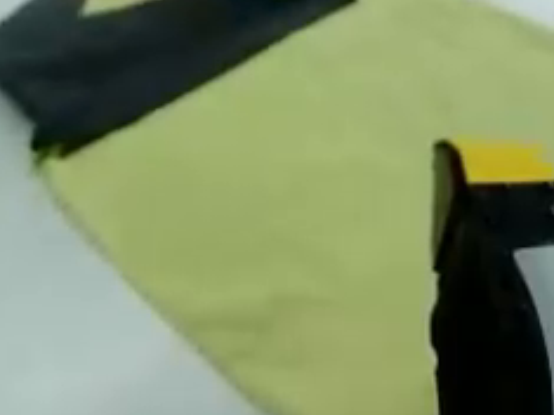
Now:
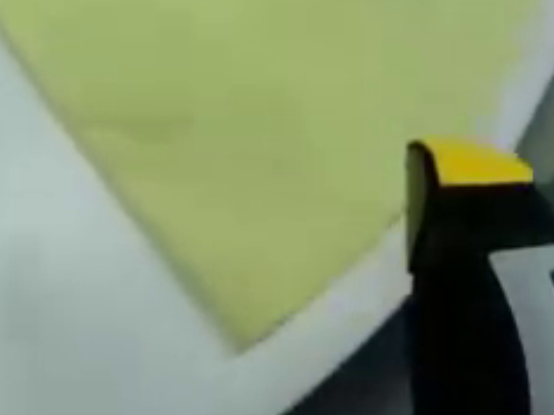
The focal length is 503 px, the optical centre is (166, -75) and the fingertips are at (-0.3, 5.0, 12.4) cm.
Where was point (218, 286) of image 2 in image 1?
out of view
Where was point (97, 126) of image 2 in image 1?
[209, 327]
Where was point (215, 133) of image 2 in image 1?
[315, 315]
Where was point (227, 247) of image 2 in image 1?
[336, 408]
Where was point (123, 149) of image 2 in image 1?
[234, 343]
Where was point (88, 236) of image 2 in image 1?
out of view
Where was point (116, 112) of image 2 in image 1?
[223, 311]
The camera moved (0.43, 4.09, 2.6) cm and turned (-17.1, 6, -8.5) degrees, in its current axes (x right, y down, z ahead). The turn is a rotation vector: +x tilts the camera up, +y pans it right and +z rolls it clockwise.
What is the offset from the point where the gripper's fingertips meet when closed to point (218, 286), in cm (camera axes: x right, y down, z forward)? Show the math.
Match in image 1: out of view, so can't triangulate
Estimated depth ≈ 14.1 cm
Right of the camera ≈ 1.8 cm
Down from the camera ≈ 12.6 cm
Offset = (right, down, depth) − fingertips = (1.8, 12.6, 14.1) − (-0.3, 5.0, 12.4) = (2.1, 7.6, 1.7) cm
Would the fingertips close on that exact spot? no
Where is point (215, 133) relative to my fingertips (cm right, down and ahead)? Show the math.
Match in image 1: (315, 315)
Lens distortion: too large to triangulate
Estimated depth ≈ 19.0 cm
Right of the camera ≈ 2.0 cm
Down from the camera ≈ 8.4 cm
Offset = (right, down, depth) − fingertips = (2.0, 8.4, 19.0) − (-0.3, 5.0, 12.4) = (2.3, 3.4, 6.6) cm
Would the fingertips close on that exact spot? no
